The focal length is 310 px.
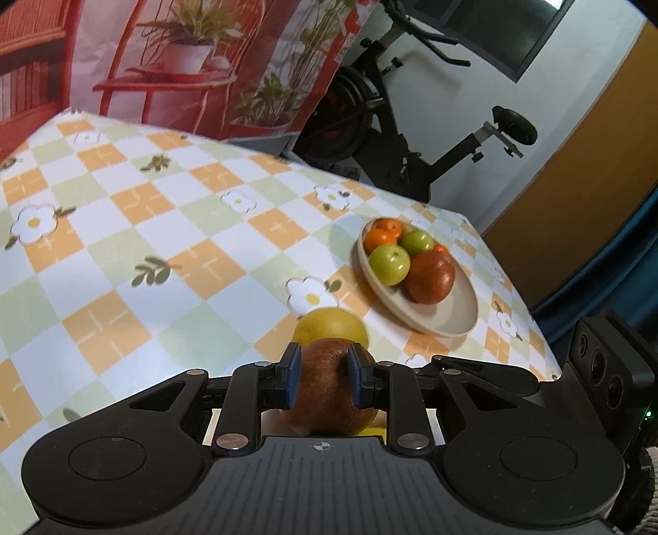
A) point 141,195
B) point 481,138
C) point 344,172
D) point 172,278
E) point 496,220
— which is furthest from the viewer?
point 344,172

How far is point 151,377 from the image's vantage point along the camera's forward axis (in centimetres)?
18.3

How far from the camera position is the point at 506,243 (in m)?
0.856

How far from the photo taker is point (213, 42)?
59.4cm

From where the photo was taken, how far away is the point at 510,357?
15.49 inches

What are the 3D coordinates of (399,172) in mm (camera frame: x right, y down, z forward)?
(324, -440, 1203)

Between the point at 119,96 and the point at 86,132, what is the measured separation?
0.350 meters

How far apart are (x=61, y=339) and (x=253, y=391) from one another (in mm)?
184

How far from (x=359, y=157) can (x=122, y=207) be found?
4.142ft

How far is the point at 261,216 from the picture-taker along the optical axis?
13.59 inches

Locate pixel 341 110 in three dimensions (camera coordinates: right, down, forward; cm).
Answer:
(8.6, -74.5, 122.7)

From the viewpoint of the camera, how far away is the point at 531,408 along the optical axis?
0.207 feet

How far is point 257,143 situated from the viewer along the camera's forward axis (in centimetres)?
112.8

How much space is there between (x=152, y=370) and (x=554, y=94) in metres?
1.640

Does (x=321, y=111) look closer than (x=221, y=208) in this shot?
No

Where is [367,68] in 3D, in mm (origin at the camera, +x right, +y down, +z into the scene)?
(195, -906, 1094)

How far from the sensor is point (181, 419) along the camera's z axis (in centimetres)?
6.6

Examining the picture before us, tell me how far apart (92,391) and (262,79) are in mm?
1023

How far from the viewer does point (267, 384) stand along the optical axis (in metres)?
0.103

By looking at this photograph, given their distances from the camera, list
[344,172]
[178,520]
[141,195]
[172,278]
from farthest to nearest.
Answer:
[344,172] → [141,195] → [172,278] → [178,520]

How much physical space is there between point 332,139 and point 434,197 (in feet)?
1.952

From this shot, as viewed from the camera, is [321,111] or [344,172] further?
[344,172]

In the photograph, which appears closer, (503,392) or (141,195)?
(503,392)
